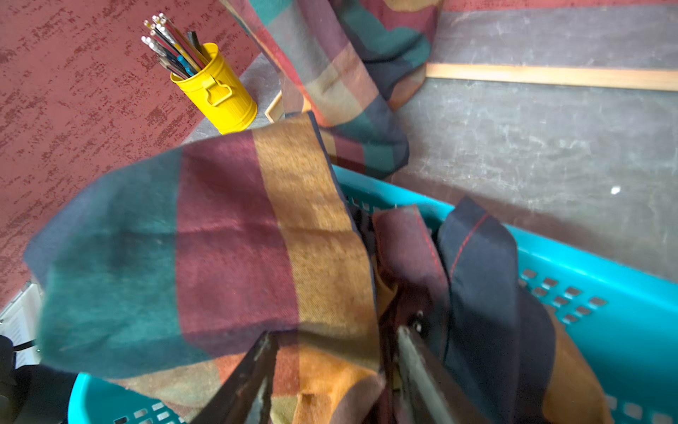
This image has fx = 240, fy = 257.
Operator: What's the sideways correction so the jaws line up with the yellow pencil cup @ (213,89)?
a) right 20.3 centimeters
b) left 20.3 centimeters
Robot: b
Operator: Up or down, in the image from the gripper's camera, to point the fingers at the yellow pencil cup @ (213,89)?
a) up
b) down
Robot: a
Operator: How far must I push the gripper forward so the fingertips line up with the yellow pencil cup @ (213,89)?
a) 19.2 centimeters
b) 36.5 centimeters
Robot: b
